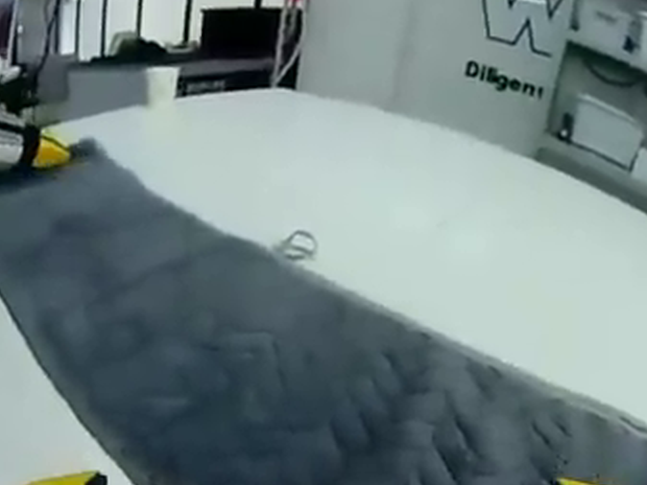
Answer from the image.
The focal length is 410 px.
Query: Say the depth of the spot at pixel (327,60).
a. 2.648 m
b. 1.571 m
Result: a.
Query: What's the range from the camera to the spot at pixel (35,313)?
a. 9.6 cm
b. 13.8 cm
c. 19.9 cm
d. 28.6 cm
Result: c.
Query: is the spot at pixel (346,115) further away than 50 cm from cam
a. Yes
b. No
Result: a.
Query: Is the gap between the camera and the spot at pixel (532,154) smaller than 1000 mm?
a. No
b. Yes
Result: a.
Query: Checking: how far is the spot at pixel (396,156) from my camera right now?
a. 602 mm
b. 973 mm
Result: a.
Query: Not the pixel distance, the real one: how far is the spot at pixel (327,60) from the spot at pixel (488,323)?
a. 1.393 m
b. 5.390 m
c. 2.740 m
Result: c.
